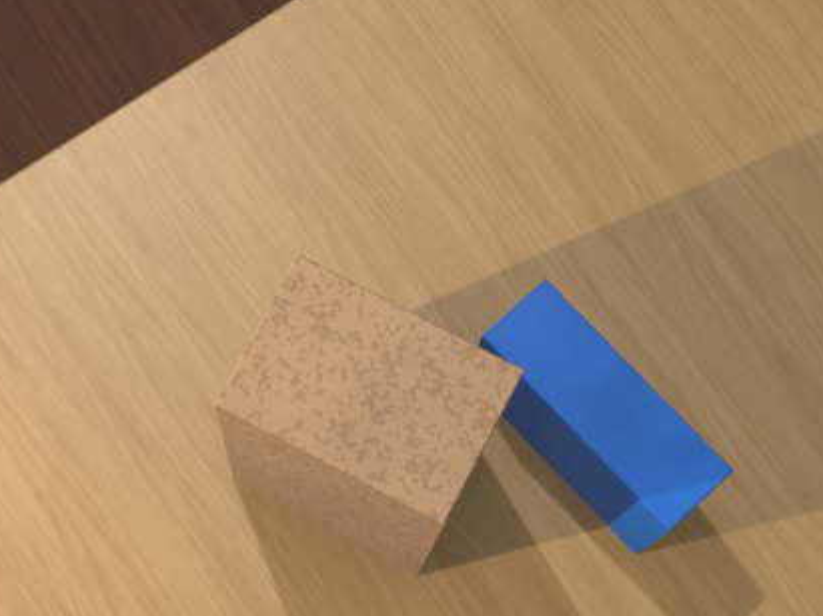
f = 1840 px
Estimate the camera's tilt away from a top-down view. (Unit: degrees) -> ~15°
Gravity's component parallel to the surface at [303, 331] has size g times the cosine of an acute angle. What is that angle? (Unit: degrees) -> ~90°
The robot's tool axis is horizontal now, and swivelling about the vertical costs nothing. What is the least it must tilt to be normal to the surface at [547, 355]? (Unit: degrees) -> ~90°
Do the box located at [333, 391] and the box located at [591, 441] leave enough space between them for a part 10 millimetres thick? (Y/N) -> Y
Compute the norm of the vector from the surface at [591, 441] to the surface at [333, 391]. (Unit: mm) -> ~156 millimetres
